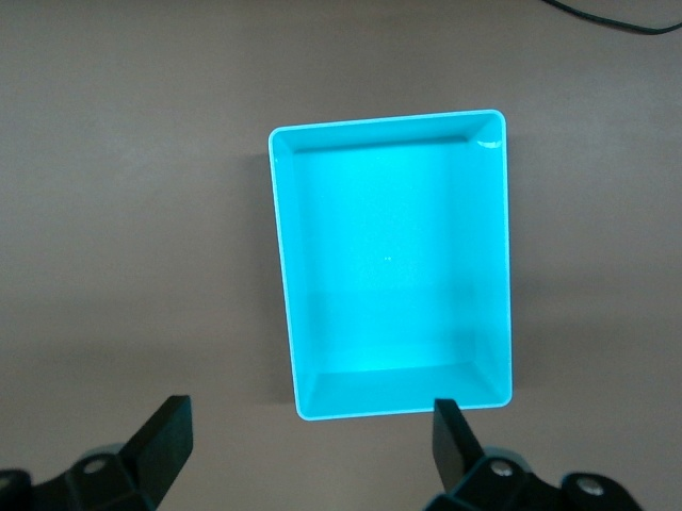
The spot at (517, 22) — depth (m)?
0.442 m
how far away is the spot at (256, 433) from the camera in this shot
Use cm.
52.1 cm
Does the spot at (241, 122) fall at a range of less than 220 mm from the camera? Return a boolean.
false
